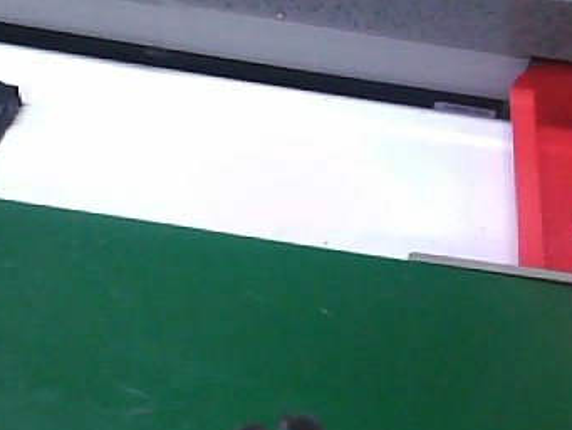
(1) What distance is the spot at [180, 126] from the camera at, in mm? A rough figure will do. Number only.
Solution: 492
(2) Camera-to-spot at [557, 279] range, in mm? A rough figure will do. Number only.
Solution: 353
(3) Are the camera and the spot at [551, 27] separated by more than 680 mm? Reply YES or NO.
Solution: NO
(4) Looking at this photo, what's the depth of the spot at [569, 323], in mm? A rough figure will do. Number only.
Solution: 341
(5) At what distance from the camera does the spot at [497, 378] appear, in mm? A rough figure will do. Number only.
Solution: 322
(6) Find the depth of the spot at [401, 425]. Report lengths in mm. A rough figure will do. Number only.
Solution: 306
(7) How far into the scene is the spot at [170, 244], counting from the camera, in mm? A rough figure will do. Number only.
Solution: 348
